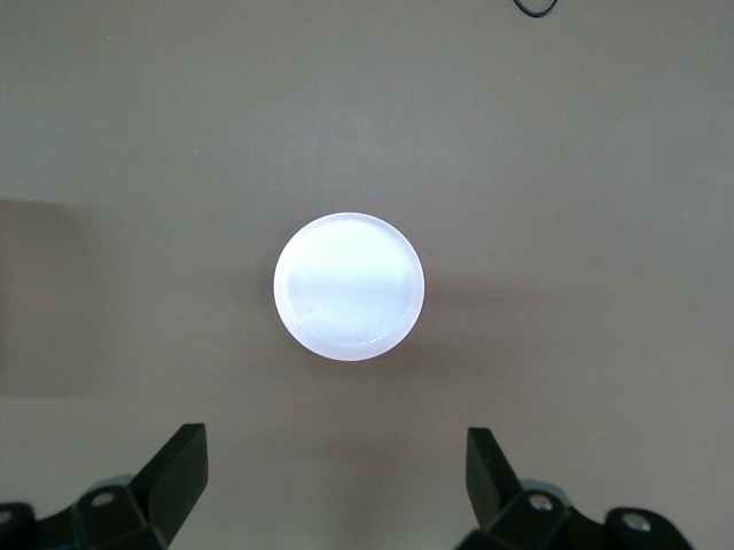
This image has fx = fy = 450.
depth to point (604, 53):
51.6cm
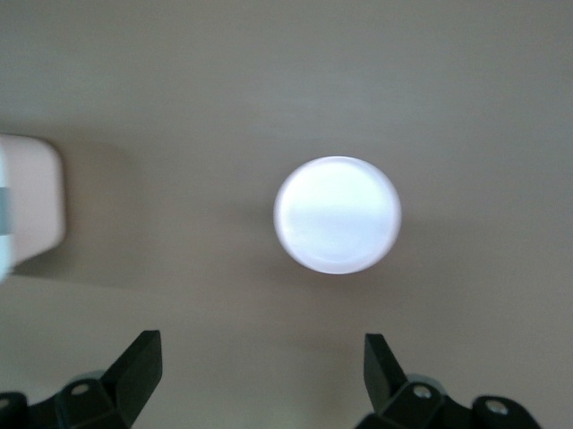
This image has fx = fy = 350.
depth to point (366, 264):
54.0cm
